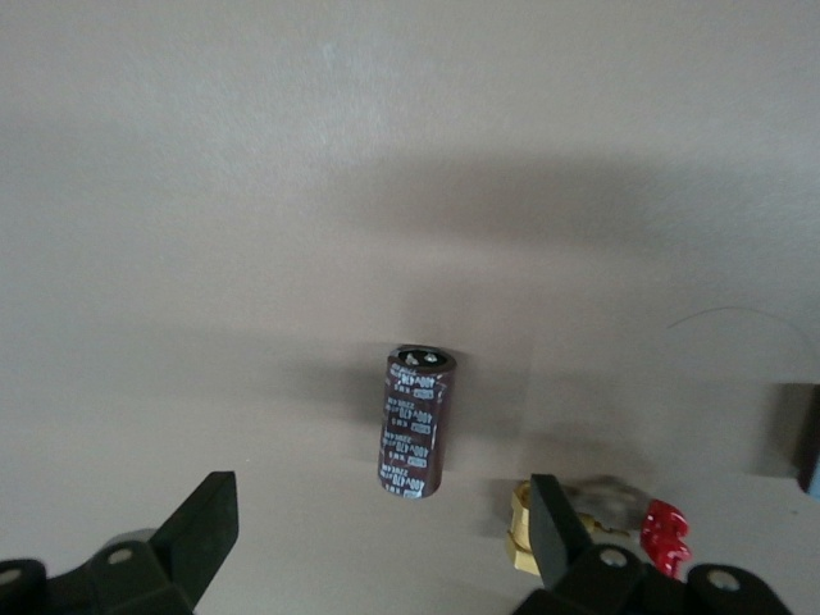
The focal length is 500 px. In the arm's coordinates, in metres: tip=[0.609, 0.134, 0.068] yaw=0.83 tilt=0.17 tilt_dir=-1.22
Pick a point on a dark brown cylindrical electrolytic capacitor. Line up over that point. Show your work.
Dark brown cylindrical electrolytic capacitor: pixel (419, 381)
Going straight down, the gripper lands at: (399, 430)
Error right in the image ~ 0.010 m
Error up in the image ~ 0.024 m
Image right, in the arm's axes = (cos(yaw), sin(yaw)) = (cos(0.83), sin(0.83)) = (0.675, 0.738)
Image up, in the arm's axes = (-sin(yaw), cos(yaw)) = (-0.738, 0.675)
Move = error right * image right + error up * image up = 0.010 * (0.675, 0.738) + 0.024 * (-0.738, 0.675) = (-0.011, 0.024) m
Target = tip + move = (0.609, 0.134) + (-0.011, 0.024) = (0.598, 0.158) m
Distance to move = sqrt((-0.011)**2 + 0.024**2) = 0.026 m
Lined up before moving (within 0.02 m)? 0.026 >= 0.02, so no
